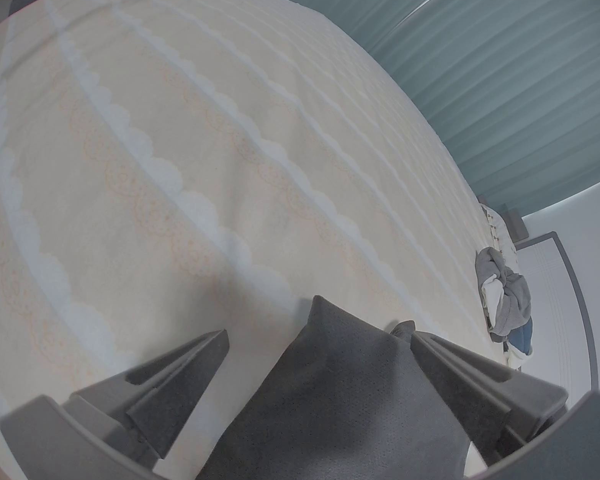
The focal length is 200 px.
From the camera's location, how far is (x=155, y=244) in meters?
0.085

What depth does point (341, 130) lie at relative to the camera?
0.705 feet

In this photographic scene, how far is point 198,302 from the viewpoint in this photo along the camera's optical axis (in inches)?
3.43

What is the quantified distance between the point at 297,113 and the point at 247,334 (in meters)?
0.195

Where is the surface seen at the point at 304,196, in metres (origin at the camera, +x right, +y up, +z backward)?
(0.003, 0.032, -0.146)

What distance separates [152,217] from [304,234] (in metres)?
0.090

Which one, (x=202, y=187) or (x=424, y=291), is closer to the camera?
(x=202, y=187)

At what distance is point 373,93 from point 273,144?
393 mm

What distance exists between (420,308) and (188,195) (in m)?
0.227

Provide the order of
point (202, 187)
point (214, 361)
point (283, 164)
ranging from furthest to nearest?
point (283, 164)
point (202, 187)
point (214, 361)

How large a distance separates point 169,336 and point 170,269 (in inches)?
1.21

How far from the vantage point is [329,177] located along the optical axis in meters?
0.170

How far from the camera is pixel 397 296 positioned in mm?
166

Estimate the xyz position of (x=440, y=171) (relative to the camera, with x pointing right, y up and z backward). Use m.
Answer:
(0.408, 0.203, -0.479)

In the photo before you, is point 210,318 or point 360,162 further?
point 360,162

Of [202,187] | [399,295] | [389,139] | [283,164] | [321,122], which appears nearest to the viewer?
[202,187]

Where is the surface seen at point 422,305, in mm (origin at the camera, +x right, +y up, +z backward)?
(132, -72, -186)

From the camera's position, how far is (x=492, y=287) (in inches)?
13.15

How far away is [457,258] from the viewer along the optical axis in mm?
304

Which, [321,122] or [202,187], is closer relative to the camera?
[202,187]

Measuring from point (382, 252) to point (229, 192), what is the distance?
0.456 feet

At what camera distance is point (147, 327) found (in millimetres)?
71

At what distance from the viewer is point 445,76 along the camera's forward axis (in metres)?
0.808
